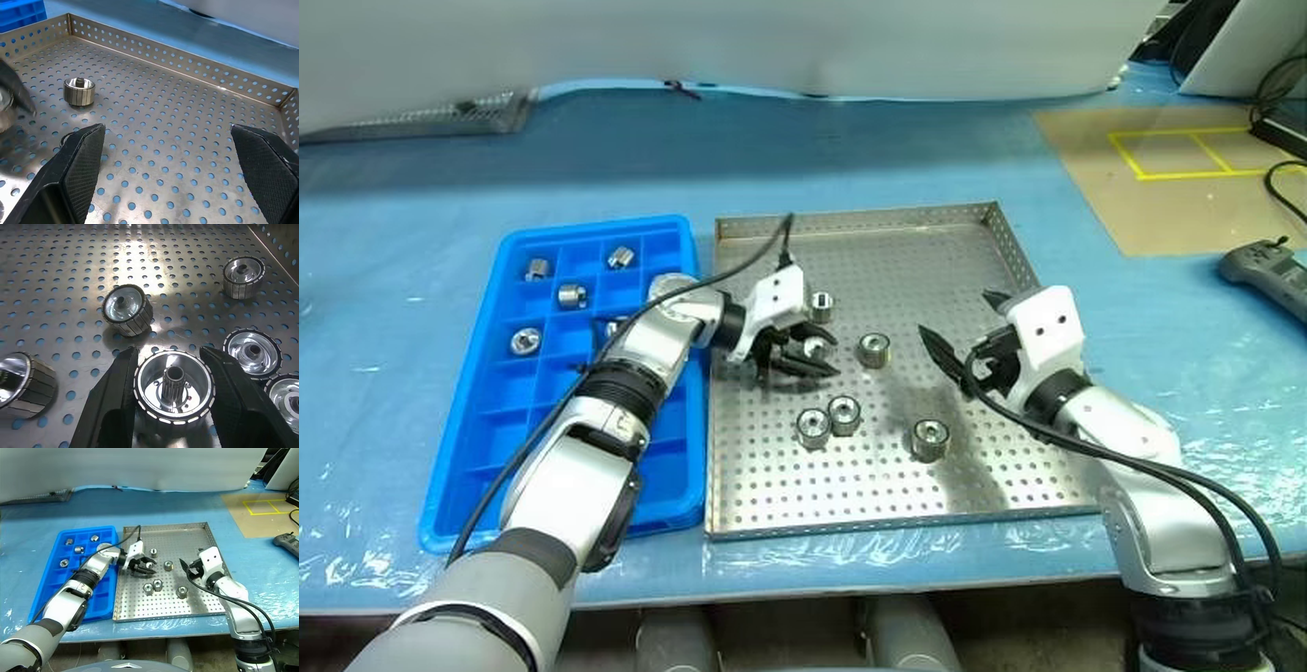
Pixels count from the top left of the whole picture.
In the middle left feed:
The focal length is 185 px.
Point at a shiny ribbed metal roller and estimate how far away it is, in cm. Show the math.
Location: (174, 388)
Edge pixels: (166, 350), (183, 434)
Span in the image = √((183 − 166)² + (434 − 350)²) = 86 px
True span ≈ 3.9 cm
Depth = focal length × true span ÷ span in the image = 185 × 3.9 ÷ 86 = 8.4 cm
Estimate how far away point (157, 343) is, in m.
0.15
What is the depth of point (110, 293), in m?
0.14
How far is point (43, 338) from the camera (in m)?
0.15
